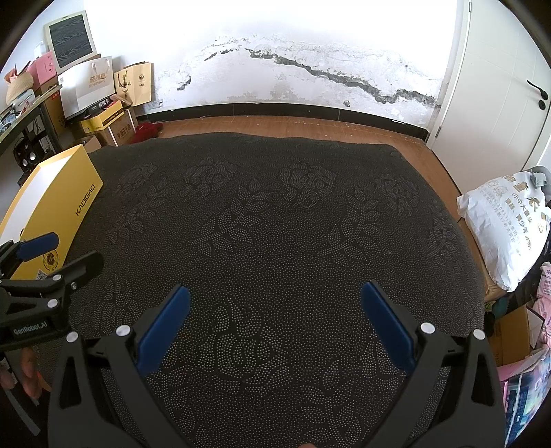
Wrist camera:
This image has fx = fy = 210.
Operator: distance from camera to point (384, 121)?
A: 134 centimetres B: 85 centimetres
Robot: A: 134 centimetres
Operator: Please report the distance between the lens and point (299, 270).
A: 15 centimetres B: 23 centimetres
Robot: B: 23 centimetres
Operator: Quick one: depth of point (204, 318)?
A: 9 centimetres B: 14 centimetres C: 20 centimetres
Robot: C: 20 centimetres
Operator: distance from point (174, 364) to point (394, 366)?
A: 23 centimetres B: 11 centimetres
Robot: A: 23 centimetres
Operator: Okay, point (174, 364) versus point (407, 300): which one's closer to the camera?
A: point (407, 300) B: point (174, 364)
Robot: B: point (174, 364)
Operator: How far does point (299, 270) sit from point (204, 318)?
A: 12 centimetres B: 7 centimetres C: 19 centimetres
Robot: A: 12 centimetres
